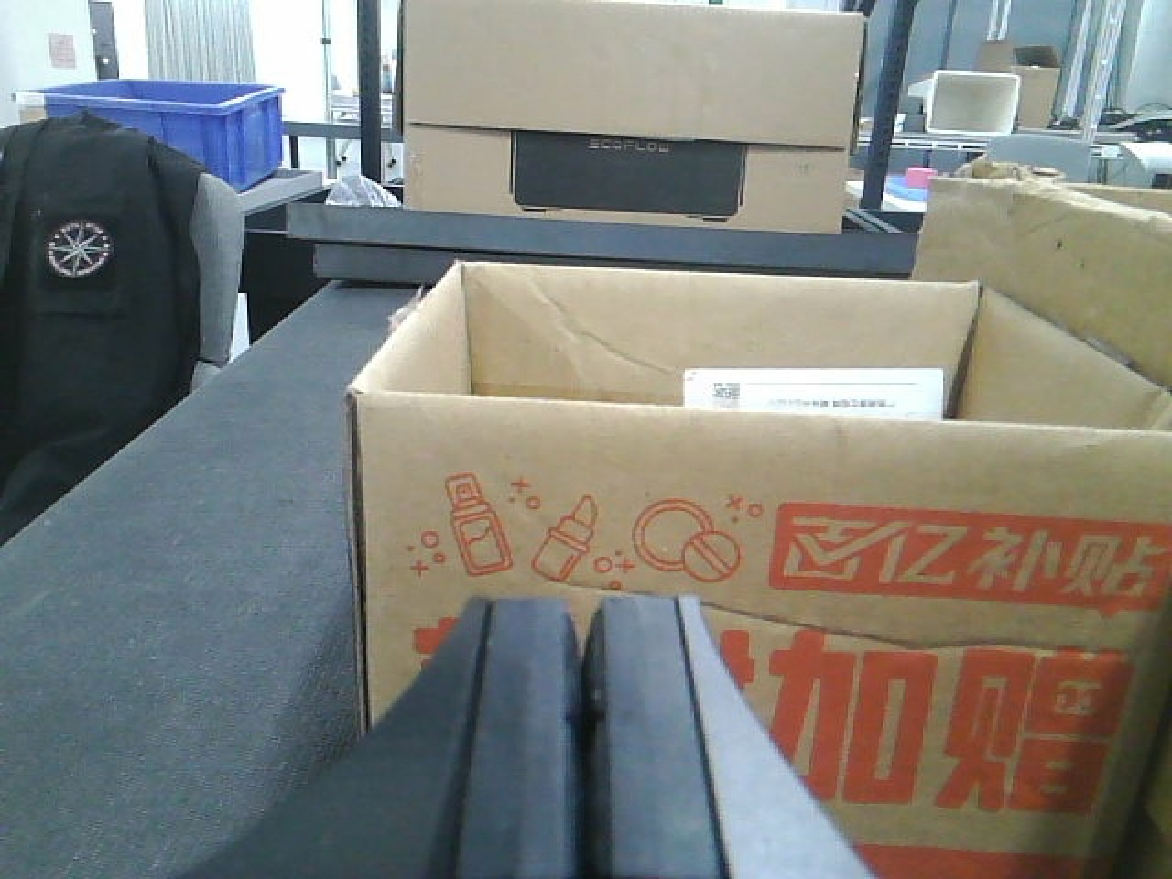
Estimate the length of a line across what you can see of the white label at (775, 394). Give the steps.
Physical size ≈ 10.3 cm
Opposite edges: (683, 394), (945, 394)
Apparent size = 945 - 683 = 262 px
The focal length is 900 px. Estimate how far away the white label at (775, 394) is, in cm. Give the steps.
Depth = focal length * physical size / apparent size = 900 * 10.3 / 262 = 35.4 cm
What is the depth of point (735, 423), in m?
0.20
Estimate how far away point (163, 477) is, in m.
0.54
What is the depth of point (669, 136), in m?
0.95
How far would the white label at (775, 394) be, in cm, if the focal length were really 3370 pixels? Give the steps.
Depth = focal length * physical size / apparent size = 3370 * 10.3 / 262 = 132.5 cm
